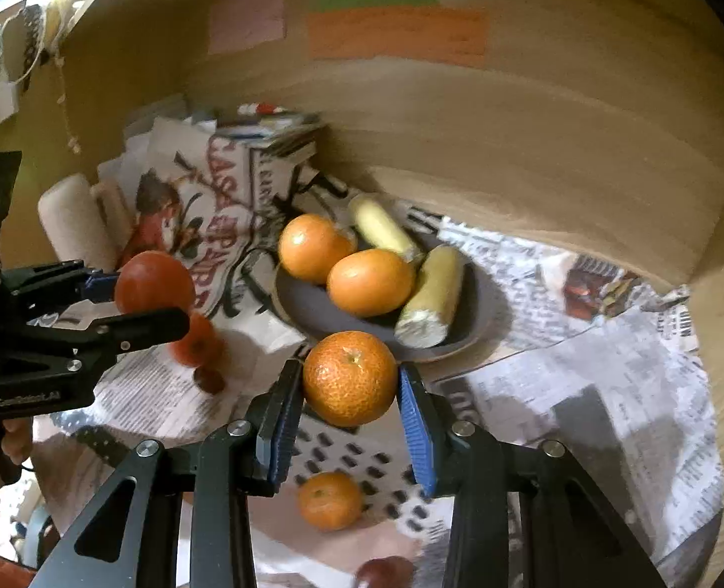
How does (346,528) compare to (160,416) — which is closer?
(346,528)

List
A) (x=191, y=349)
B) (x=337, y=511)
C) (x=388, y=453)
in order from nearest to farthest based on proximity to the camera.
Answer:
(x=337, y=511)
(x=388, y=453)
(x=191, y=349)

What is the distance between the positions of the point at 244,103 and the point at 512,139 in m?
0.357

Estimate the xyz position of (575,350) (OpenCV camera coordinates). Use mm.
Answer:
(197, 51, 230)

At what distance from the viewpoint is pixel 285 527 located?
0.134 metres

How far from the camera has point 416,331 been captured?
0.210 metres

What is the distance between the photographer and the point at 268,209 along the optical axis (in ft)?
1.017

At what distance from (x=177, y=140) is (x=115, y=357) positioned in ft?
0.940

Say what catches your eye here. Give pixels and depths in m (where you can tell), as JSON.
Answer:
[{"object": "small mandarin", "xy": [350, 378], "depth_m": 0.104}, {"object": "cream cylinder", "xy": [75, 222]}, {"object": "dark plate", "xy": [476, 314], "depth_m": 0.242}]

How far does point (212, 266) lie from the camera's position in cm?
30.1

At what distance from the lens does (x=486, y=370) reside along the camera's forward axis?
21.7 cm

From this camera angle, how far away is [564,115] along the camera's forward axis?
21.3cm

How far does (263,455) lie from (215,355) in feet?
0.581

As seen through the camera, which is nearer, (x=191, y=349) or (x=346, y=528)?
(x=346, y=528)

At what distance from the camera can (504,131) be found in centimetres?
25.7

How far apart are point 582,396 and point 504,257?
0.609 ft

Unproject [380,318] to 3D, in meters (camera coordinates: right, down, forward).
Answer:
(0.015, 0.019, 0.246)

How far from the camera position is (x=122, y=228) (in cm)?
32.1
